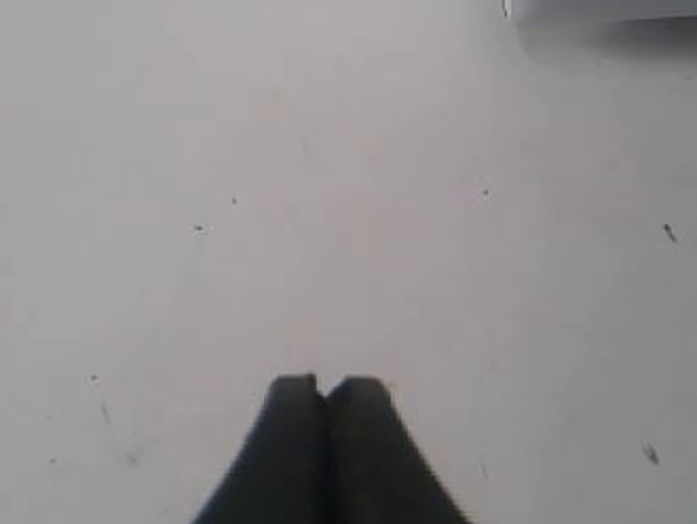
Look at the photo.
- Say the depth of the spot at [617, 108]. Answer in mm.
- Somewhere near 376mm.
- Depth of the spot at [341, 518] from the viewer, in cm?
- Roughly 9.0cm from the viewpoint.
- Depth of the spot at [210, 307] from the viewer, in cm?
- I'd say 32.2cm.
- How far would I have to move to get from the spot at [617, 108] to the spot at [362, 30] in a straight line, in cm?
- Approximately 11.0cm.
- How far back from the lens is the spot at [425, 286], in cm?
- It's roughly 32.3cm from the lens.
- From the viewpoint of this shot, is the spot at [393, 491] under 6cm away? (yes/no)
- no
